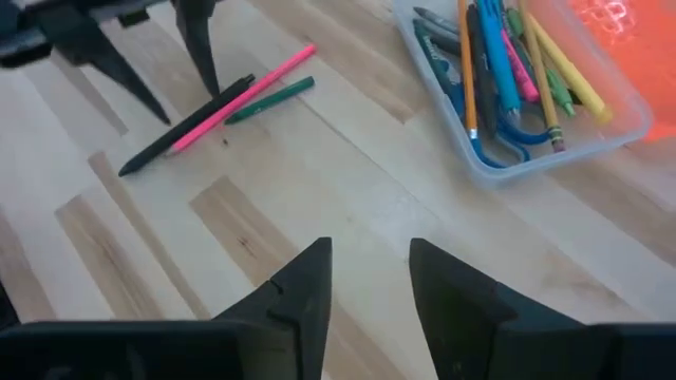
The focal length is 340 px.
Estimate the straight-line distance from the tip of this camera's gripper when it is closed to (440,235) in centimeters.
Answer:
16.1

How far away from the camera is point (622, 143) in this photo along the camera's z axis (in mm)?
241

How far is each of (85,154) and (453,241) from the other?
323 millimetres

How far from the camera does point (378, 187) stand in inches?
10.78

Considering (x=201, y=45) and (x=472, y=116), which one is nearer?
(x=201, y=45)

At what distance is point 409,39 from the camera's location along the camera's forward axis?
1.008 ft

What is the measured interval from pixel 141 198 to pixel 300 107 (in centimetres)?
15.6

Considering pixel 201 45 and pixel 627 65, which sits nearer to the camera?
pixel 201 45

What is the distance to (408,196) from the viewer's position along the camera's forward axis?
26.9 centimetres

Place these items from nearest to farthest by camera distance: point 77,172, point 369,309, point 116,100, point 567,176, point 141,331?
point 141,331 < point 369,309 < point 567,176 < point 77,172 < point 116,100

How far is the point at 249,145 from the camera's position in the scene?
11.68 inches

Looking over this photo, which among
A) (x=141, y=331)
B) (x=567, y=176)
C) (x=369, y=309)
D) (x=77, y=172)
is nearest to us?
(x=141, y=331)

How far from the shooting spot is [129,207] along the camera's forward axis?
0.28 metres

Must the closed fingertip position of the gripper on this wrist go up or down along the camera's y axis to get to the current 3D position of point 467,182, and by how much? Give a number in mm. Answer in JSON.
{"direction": "up", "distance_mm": 26}

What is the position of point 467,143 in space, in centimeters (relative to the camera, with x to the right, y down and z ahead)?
(9.4, -3.6, 25.1)

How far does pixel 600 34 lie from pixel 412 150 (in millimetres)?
219

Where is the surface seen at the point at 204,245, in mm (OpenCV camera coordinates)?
(-104, 41, 263)

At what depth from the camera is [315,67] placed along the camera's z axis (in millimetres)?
327

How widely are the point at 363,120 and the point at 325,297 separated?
0.23 metres

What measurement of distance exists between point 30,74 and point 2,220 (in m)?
0.16

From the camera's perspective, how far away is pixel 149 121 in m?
0.31

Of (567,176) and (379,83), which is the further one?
(379,83)

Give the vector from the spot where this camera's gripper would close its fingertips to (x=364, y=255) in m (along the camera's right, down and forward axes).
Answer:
(0.008, 0.029, 0.144)

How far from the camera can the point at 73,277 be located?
26.0 cm

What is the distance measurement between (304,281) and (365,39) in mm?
316

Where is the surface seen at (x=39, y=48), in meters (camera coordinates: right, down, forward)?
(-0.205, -0.099, 0.233)

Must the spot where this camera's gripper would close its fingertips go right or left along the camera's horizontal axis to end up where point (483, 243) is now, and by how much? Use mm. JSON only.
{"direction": "right", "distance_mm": 95}
